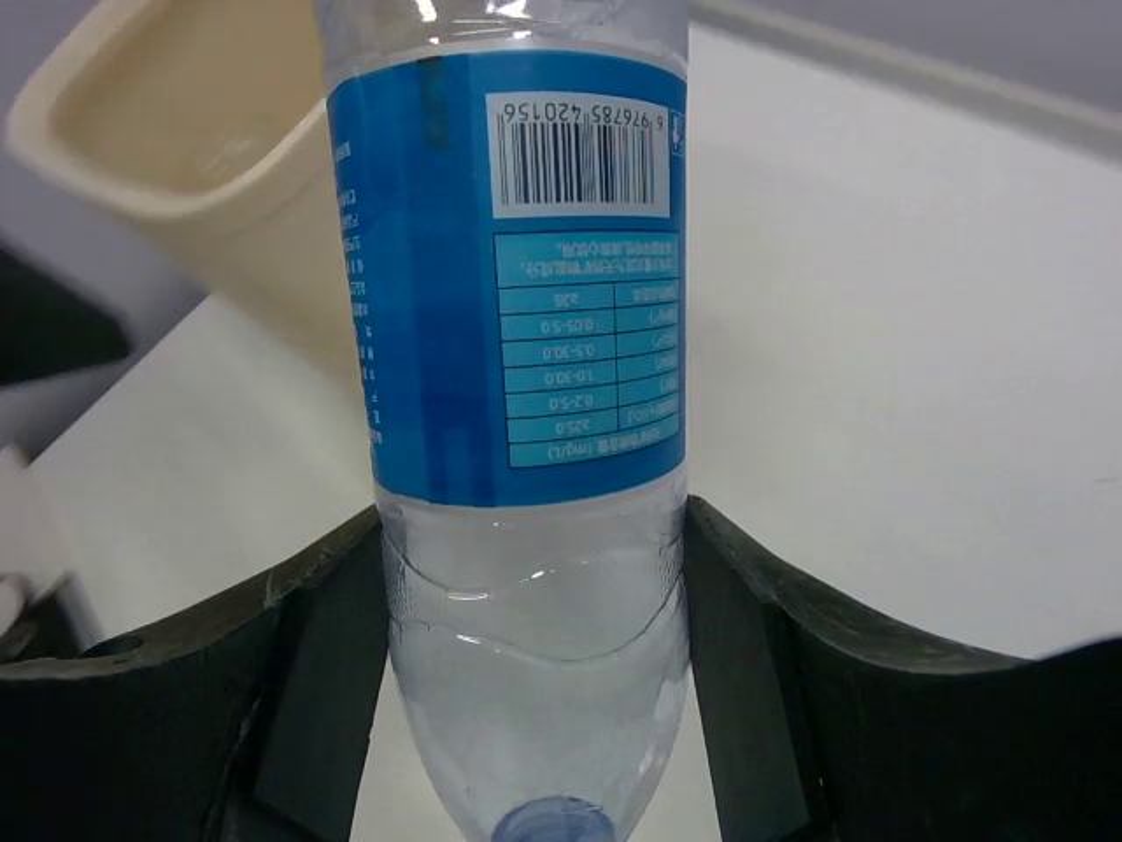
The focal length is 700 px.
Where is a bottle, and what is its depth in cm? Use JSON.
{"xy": [509, 135], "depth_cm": 9.8}
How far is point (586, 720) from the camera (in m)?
0.119
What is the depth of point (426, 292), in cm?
10.4
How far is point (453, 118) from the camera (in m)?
0.098
